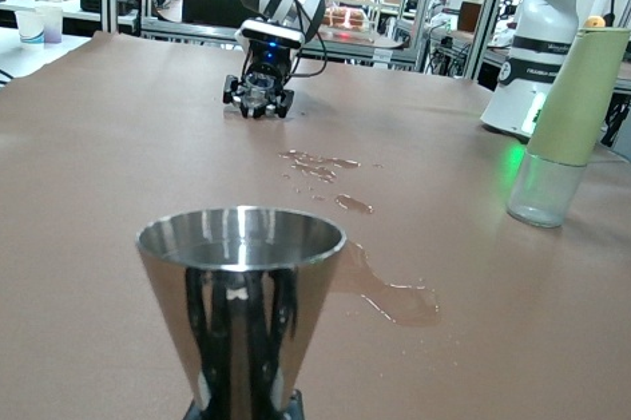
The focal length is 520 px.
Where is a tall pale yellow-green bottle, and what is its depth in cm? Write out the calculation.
Position in the image: (574, 111)
Endpoints: (531, 224), (605, 29)
Apparent size = sqrt((605 - 531)^2 + (224 - 29)^2) = 209 px
Physical size: about 23.3 cm
Depth = focal length * physical size / apparent size = 520 * 23.3 / 209 = 58.0 cm
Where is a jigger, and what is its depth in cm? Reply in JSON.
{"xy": [241, 274], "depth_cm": 9.6}
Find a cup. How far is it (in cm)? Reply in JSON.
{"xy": [30, 22], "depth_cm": 128.0}
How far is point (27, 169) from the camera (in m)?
0.609
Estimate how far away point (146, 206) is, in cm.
56.2
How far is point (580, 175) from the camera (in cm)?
62.8
